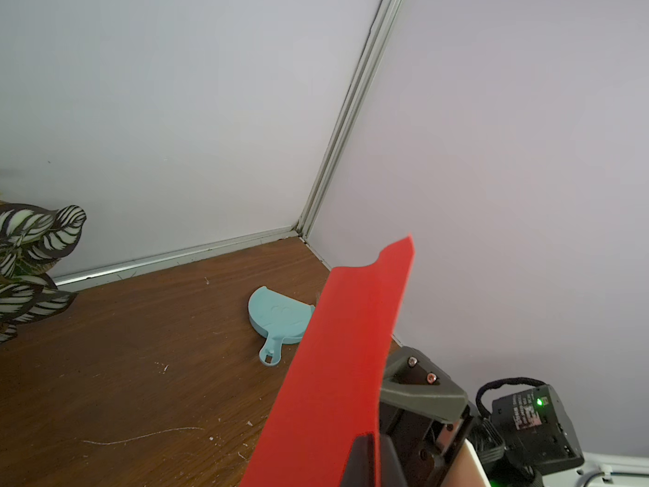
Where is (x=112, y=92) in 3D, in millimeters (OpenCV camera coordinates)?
(-275, -186, 475)

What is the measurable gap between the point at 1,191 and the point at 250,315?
1.207 ft

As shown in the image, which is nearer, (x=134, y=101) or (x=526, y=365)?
(x=134, y=101)

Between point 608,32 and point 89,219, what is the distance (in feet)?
2.75

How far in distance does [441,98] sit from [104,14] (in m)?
0.52

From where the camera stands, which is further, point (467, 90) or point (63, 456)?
point (467, 90)

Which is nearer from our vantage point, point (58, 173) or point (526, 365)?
point (58, 173)

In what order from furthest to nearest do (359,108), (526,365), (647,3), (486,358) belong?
(359,108) → (486,358) → (526,365) → (647,3)

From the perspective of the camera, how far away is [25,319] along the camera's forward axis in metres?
0.34

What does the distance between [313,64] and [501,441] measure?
653 mm

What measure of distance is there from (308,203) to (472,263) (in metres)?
0.47

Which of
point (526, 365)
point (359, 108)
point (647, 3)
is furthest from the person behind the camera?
point (359, 108)

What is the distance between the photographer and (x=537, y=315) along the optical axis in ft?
1.80

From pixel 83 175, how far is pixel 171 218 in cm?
15.5

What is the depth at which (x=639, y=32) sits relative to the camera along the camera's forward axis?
0.41 metres

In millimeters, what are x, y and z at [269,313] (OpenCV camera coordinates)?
(-106, 138, 654)

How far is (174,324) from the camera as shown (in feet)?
1.94

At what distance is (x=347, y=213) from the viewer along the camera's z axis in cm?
83.2

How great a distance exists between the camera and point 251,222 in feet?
2.64

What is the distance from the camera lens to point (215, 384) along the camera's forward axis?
536 mm

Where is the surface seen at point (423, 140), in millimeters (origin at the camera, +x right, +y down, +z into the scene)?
(214, -203, 655)

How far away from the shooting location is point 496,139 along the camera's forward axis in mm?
556

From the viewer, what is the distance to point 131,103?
49.8 centimetres
